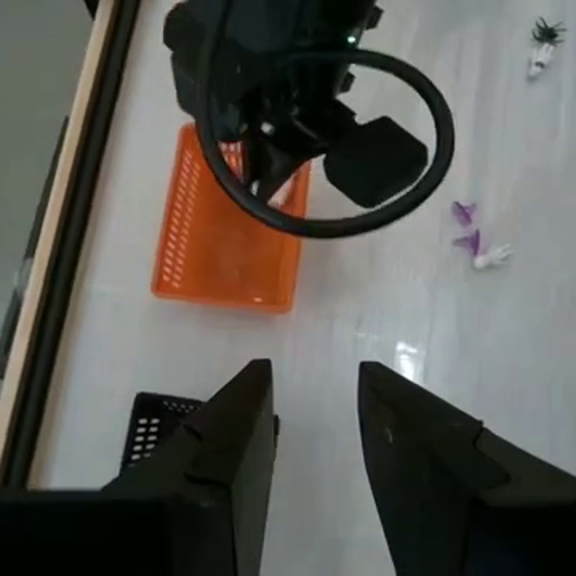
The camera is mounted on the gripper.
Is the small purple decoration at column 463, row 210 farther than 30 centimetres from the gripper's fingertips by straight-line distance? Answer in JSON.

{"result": true}

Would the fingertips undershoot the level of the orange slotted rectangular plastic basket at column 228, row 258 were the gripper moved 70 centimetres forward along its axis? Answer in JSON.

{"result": false}

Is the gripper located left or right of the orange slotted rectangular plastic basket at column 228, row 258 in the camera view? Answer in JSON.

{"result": "right"}

